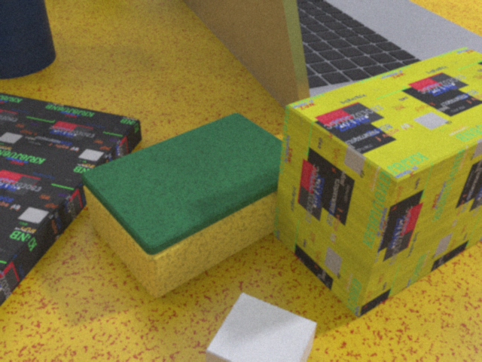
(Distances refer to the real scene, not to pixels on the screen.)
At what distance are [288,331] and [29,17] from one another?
0.314 metres

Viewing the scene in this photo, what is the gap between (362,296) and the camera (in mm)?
209

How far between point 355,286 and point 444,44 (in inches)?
12.13

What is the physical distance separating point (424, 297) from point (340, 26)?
0.305 metres

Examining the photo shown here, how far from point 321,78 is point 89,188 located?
0.697 feet

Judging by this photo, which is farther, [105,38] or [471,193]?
[105,38]

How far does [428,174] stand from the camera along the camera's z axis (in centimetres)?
18.0

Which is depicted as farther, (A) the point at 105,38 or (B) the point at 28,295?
(A) the point at 105,38

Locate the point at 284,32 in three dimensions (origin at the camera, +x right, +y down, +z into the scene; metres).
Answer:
(0.026, -0.088, 0.293)

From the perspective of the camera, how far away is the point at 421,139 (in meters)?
0.191

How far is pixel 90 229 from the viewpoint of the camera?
10.08 inches

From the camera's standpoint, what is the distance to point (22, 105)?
12.73 inches

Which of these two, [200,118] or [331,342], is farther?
[200,118]

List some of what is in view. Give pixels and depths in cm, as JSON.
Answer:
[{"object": "sponge", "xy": [187, 200], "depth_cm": 22.4}]

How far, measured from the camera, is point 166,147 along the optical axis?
257 mm

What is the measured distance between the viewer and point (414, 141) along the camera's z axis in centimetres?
18.9

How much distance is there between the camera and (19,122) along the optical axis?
0.307 m

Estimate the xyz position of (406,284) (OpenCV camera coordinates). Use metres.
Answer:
(0.077, 0.048, 0.229)
